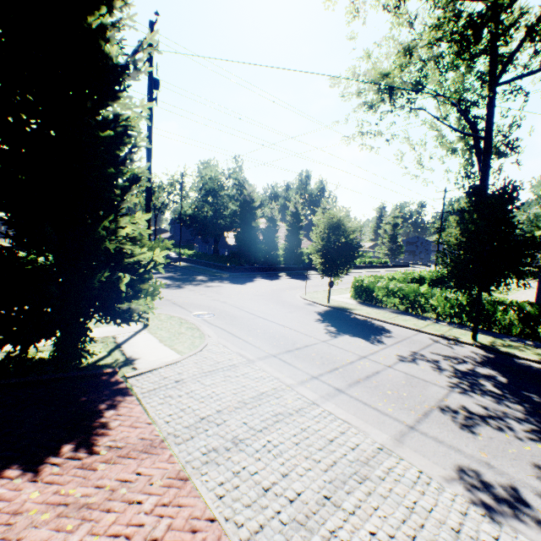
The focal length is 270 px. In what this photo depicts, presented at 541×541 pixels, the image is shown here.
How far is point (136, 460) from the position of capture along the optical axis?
15.0ft

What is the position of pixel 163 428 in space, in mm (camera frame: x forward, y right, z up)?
(5465, -2160, -3202)

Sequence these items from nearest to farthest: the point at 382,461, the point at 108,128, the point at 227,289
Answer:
the point at 382,461
the point at 108,128
the point at 227,289

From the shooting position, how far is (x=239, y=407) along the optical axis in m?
6.21

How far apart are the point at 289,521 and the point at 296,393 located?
129 inches

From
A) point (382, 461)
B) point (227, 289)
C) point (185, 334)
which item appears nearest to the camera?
point (382, 461)

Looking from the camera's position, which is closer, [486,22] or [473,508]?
[473,508]

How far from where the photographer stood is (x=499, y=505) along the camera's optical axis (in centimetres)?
421

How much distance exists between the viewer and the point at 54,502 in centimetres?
360

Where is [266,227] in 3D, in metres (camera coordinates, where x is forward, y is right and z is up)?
(36.56, -0.51, 5.77)

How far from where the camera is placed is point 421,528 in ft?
12.3

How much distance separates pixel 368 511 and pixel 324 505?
631 millimetres

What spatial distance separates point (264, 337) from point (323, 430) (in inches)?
221

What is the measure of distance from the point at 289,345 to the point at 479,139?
16.4 metres

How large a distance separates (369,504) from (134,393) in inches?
221

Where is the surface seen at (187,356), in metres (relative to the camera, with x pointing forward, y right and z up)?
(8.65, -2.66, -2.74)

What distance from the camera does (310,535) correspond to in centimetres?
361

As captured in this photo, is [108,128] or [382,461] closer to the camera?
[382,461]

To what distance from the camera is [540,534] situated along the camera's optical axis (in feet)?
12.5

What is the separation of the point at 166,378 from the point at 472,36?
69.7ft

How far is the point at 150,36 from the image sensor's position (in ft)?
24.6

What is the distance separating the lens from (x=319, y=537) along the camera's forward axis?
3588 mm
